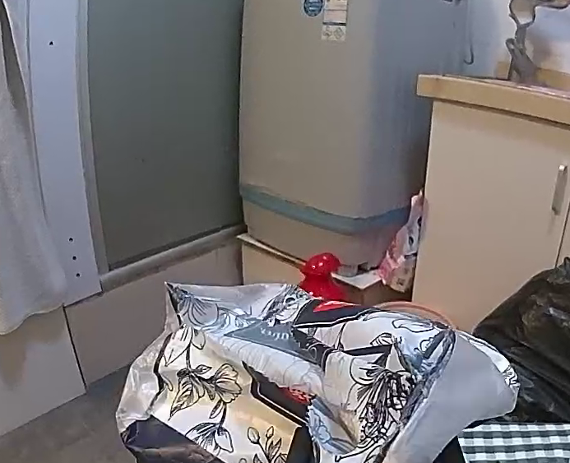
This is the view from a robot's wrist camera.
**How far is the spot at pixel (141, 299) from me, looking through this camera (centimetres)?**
140

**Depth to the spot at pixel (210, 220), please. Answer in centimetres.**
151

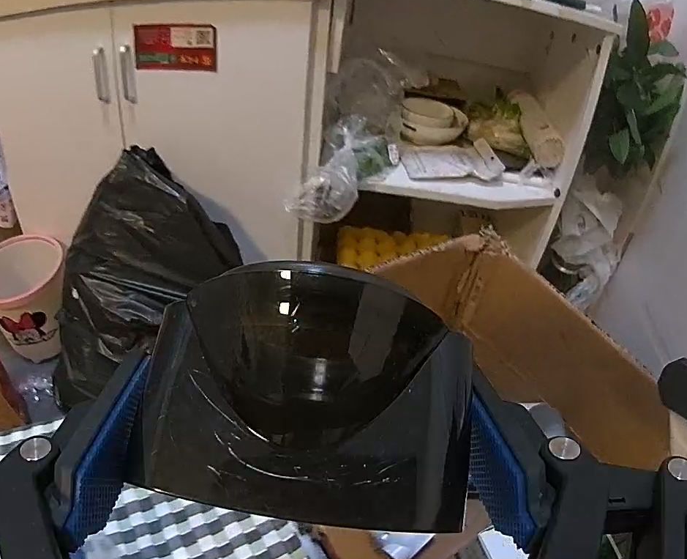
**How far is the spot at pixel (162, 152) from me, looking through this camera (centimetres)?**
73

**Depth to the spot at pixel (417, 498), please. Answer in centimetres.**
8

